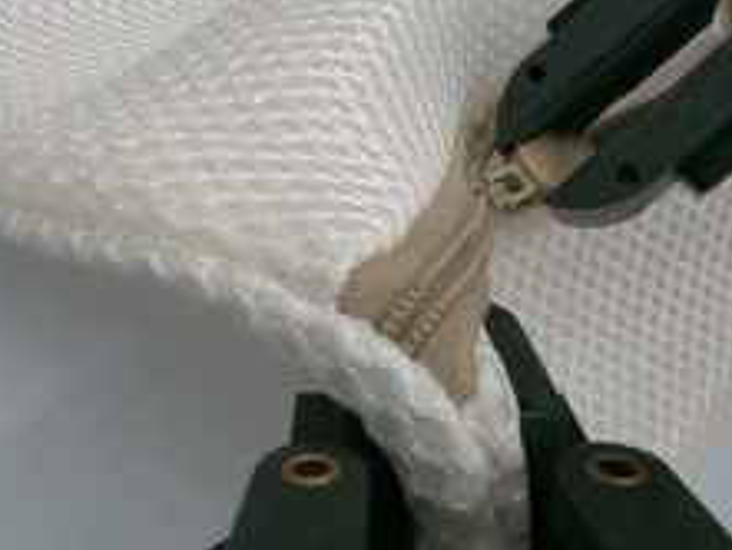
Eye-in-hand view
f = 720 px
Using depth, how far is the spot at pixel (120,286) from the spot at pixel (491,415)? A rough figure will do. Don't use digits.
Twelve centimetres
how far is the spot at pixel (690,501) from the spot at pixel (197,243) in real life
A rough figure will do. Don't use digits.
Six centimetres
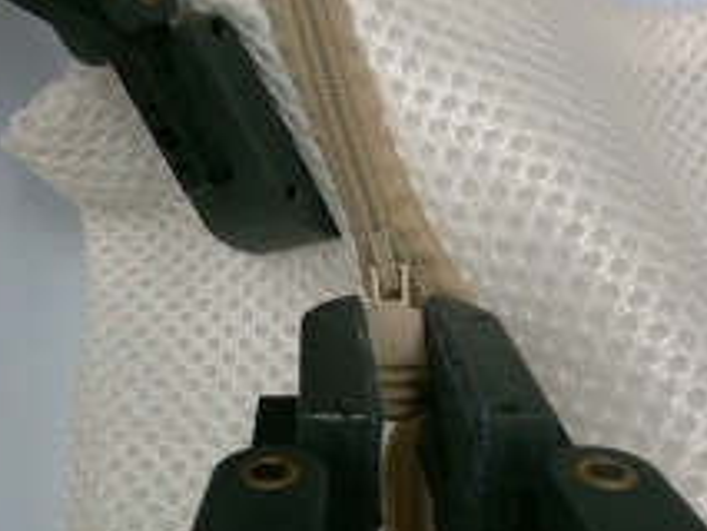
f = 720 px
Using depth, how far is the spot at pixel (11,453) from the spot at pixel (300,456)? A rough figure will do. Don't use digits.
Eleven centimetres
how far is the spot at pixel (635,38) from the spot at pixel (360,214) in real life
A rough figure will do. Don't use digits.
Twelve centimetres
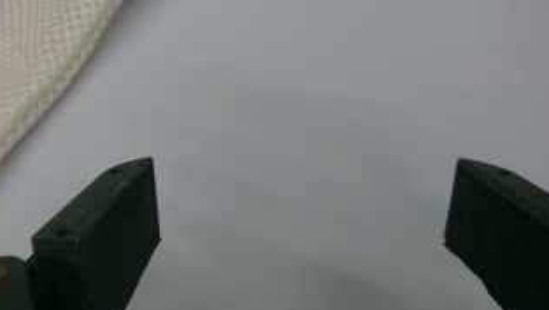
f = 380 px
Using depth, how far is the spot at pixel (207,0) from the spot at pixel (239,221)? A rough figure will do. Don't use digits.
Twelve centimetres
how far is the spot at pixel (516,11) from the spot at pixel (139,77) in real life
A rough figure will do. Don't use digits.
Twenty-three centimetres
